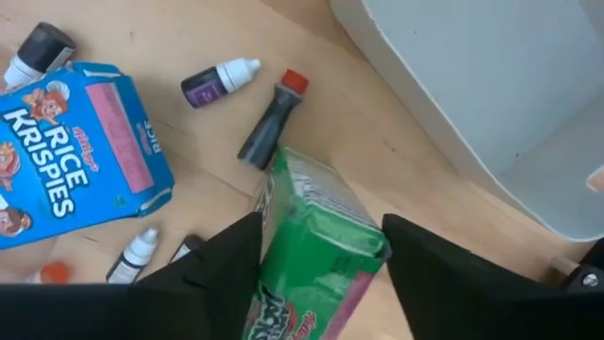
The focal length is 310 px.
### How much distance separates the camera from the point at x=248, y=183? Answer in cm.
About 21.4 cm from the camera.

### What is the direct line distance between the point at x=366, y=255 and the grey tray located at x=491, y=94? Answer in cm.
approx 17.8 cm

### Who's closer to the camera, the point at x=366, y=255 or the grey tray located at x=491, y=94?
I'd say the point at x=366, y=255.

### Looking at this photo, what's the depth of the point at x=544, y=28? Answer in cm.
Roughly 19.9 cm.

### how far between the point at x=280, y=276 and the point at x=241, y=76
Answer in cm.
My estimate is 13.1 cm.

